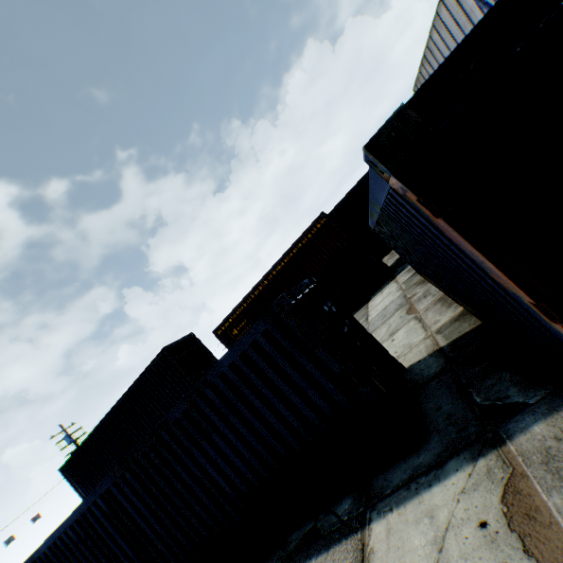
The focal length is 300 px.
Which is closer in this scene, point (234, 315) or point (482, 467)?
point (482, 467)

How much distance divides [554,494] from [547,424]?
79 centimetres

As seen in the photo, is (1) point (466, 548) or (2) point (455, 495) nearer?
(1) point (466, 548)

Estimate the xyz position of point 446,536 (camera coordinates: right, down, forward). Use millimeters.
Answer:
(1663, 2587, 3057)

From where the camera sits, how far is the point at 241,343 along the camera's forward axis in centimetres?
511

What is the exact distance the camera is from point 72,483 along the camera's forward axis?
1840 centimetres

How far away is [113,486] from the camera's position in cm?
647

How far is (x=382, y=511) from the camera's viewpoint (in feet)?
13.1

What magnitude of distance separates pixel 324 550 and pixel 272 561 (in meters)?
1.34

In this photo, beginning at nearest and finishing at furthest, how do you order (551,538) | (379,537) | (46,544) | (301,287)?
1. (551,538)
2. (379,537)
3. (301,287)
4. (46,544)

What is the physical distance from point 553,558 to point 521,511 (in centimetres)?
43

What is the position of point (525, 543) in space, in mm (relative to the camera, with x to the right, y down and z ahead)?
(2009, 2161, 2499)

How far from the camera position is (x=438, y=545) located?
305 centimetres

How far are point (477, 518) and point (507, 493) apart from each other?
0.38m

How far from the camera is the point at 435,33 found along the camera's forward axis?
84.3 feet

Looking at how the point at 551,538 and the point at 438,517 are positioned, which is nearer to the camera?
the point at 551,538

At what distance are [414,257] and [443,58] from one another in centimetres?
2967

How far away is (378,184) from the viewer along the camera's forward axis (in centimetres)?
232

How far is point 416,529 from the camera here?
3.38 meters

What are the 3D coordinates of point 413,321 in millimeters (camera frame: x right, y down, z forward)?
(3927, 1197, 9100)

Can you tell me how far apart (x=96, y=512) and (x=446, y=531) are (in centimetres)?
739

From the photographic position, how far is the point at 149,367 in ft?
50.9

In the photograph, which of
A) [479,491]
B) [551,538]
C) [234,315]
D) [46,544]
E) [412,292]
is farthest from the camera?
[234,315]
